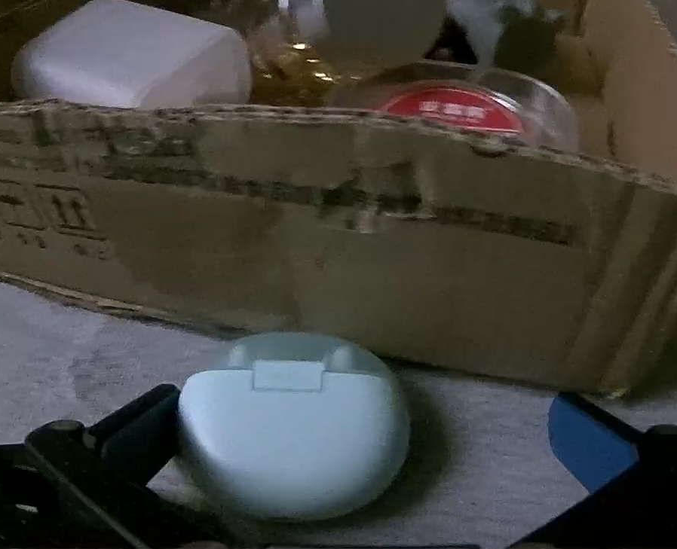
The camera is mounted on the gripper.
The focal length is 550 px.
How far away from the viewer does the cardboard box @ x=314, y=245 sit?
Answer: 13 cm
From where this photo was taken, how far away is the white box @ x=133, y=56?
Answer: 18 cm
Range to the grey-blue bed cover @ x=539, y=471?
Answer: 14 cm
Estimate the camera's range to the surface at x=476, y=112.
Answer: 15 cm
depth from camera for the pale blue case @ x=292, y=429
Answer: 12 cm
